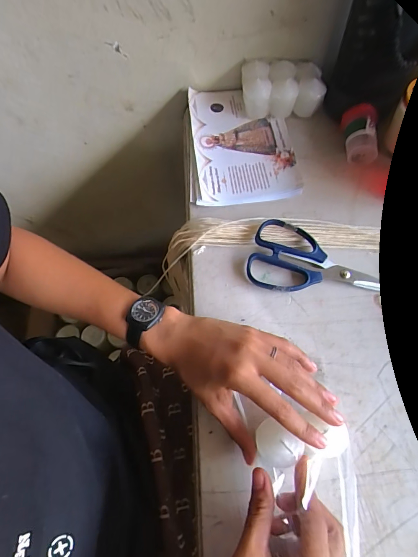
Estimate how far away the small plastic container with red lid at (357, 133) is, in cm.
44.7
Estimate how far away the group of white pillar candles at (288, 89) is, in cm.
48.8
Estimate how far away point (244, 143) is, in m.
0.469
